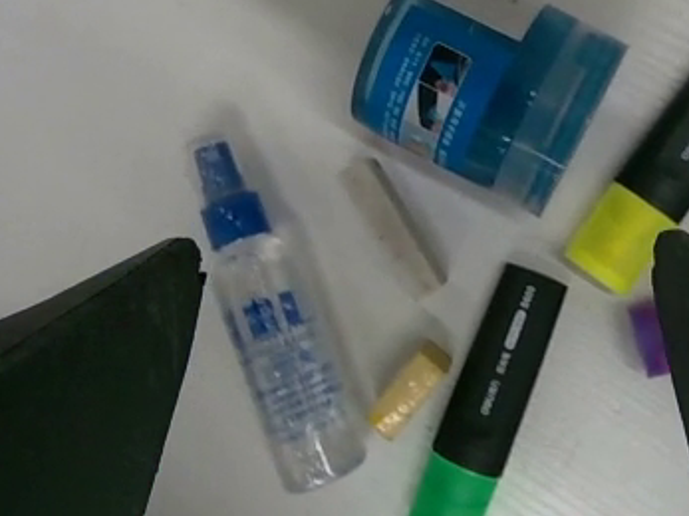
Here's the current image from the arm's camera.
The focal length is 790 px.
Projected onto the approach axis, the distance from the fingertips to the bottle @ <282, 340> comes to 1.9 inches.
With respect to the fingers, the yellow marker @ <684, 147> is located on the right.
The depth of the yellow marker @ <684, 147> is 10.6 inches.
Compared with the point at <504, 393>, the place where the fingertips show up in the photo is higher.
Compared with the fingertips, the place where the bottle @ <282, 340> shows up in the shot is lower.
